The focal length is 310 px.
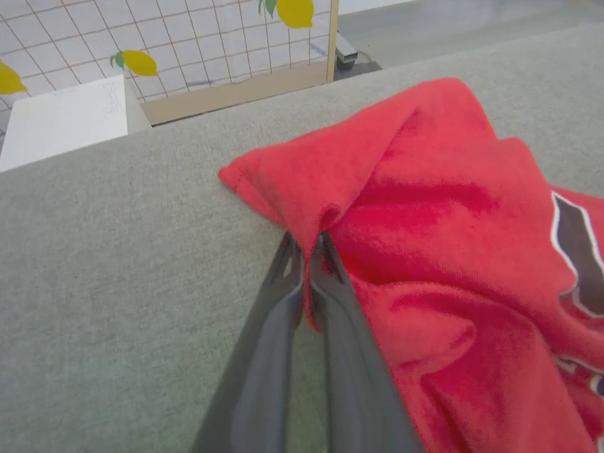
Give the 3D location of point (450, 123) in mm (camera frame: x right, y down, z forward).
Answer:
(74, -52, 152)

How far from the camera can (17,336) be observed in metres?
0.118

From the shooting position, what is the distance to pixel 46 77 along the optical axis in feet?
1.809

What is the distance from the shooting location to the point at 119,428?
0.338ft

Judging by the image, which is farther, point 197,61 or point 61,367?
point 197,61

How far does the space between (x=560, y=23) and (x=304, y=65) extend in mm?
972

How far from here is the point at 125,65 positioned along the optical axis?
57.7cm

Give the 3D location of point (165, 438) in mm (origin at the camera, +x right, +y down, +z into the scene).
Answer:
(-46, 72, 102)

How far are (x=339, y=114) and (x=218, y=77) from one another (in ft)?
1.874

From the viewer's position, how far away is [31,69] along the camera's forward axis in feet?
1.746

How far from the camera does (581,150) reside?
0.590 ft

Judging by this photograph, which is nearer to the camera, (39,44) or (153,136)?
(153,136)

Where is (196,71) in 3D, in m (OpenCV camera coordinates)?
(-0.226, -0.333, 0.635)

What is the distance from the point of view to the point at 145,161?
17.3 cm

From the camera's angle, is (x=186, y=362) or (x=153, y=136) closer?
(x=186, y=362)

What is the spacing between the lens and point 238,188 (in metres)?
0.157

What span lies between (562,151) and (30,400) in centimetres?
28.6

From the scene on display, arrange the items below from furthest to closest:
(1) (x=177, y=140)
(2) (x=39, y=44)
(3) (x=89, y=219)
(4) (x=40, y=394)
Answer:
(2) (x=39, y=44) → (1) (x=177, y=140) → (3) (x=89, y=219) → (4) (x=40, y=394)

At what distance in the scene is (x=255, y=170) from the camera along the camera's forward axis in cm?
14.5

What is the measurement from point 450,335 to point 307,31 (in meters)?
0.699

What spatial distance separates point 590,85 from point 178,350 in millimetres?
322

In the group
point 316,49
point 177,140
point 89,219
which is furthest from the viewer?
point 316,49

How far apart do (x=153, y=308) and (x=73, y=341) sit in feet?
0.105
